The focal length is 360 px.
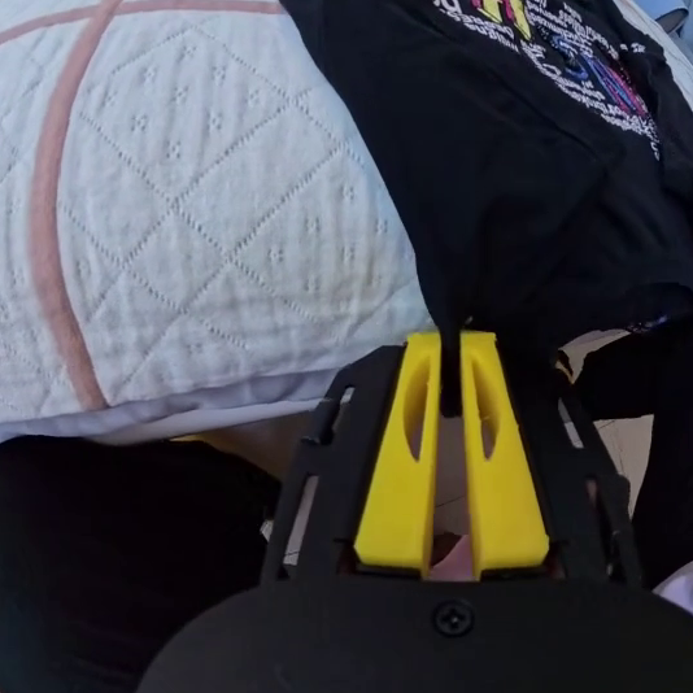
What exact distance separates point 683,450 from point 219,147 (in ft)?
1.934

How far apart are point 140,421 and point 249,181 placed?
0.139 metres

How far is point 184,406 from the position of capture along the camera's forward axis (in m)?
0.195

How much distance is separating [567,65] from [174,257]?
1.076 ft

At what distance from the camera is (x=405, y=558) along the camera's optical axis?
0.201 ft

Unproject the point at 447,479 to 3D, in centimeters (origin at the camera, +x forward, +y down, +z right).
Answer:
(80.5, 31.8, 22.7)

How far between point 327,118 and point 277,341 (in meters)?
0.105

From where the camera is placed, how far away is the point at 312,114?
0.477 ft

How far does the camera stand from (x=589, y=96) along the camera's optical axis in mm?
207

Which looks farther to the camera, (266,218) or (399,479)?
(266,218)

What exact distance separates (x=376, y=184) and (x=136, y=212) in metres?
0.103

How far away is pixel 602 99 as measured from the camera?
0.211m

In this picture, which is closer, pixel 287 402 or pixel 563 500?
pixel 563 500

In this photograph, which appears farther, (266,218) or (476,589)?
(266,218)

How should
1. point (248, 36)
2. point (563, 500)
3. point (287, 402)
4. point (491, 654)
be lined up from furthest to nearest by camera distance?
point (287, 402) → point (248, 36) → point (563, 500) → point (491, 654)

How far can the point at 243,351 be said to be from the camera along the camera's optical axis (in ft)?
0.556

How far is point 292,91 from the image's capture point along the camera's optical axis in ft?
0.471

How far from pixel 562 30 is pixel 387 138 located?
299mm

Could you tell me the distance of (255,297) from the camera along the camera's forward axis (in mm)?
157

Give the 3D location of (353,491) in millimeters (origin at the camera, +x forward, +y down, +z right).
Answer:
(74, 31, 1)

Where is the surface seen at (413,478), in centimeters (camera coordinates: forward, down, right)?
(7.5, 2.9, 1.4)

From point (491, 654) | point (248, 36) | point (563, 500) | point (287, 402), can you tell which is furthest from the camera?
point (287, 402)

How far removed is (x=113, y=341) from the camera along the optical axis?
5.74 inches
